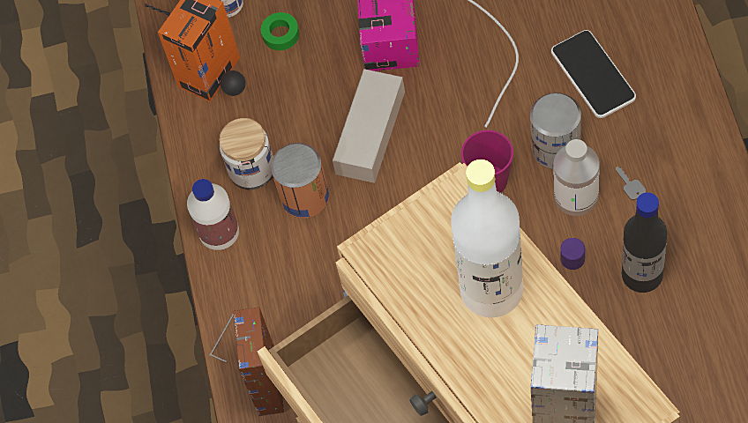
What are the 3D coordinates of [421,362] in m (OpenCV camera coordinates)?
(0.056, 0.180, 2.243)

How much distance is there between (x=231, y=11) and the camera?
2.999 meters

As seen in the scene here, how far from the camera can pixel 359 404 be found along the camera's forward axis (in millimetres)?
2403

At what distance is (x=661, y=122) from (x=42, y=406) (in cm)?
148.1

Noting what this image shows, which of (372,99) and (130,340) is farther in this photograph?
(130,340)

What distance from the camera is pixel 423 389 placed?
2309mm

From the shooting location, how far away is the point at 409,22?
287.8 centimetres

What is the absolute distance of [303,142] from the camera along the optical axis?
290.0 cm

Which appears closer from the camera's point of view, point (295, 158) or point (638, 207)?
point (638, 207)

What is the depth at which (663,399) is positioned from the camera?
7.164 ft

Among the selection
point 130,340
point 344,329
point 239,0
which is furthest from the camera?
point 130,340

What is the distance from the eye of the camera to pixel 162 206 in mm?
3893

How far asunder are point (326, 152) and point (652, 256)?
1.804 feet

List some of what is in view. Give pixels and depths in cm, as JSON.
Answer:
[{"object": "bottle", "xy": [576, 178], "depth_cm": 270.3}, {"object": "block", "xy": [369, 126], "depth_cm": 284.6}]

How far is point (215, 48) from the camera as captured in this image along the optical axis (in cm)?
288.2

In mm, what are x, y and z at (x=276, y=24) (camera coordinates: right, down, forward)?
(-154, -297, 2991)

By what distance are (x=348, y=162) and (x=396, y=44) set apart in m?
0.203

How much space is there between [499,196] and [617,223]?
758 mm
